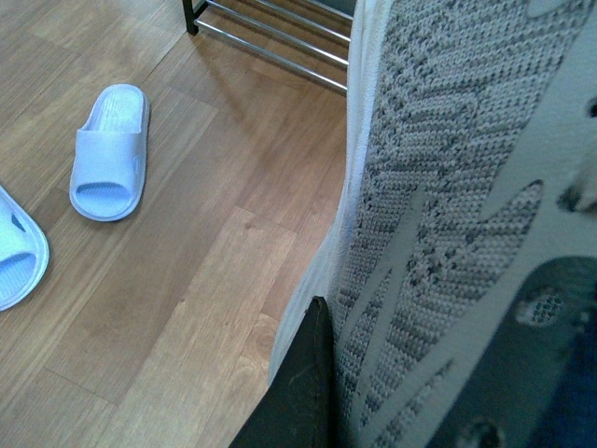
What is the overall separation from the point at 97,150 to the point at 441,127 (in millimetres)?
534

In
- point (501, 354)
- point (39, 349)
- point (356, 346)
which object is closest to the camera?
point (501, 354)

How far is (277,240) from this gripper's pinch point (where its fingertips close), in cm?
44.0

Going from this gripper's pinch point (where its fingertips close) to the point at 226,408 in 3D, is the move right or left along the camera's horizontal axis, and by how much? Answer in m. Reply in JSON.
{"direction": "left", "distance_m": 0.097}

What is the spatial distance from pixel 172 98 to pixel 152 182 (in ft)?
0.521

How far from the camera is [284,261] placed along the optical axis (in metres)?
0.530

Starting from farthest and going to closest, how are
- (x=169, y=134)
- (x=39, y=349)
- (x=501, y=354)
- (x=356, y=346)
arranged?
(x=169, y=134) > (x=39, y=349) > (x=356, y=346) > (x=501, y=354)

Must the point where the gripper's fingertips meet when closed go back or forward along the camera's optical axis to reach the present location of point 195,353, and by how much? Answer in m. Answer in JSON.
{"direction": "forward", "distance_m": 0.373}

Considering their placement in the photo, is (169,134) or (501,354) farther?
(169,134)

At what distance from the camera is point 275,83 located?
651 mm

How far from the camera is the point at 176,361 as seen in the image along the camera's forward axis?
469 millimetres

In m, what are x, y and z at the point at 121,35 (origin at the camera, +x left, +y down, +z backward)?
(0.313, -0.343, -0.655)

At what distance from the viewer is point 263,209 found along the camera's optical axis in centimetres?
55.5

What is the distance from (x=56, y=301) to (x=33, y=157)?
0.746 feet

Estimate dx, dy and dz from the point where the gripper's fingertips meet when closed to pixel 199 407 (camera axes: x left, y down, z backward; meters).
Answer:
(0.129, 0.197, -0.351)

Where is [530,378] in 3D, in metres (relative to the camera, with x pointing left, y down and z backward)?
(-0.030, 0.019, -0.048)

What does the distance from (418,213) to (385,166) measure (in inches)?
0.65

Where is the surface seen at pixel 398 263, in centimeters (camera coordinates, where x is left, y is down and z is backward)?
(-2.0, 0.7, -7.3)

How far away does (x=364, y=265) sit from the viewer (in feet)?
0.270

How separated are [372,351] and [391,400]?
0.46 inches

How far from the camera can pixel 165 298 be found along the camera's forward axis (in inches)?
19.49

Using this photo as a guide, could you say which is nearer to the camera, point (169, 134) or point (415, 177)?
point (415, 177)

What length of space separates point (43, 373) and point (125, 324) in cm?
10.7

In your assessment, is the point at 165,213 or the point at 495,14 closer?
the point at 495,14

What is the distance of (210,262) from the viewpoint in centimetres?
51.9

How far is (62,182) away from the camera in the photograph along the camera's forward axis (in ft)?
1.760

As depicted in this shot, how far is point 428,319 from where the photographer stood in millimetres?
63
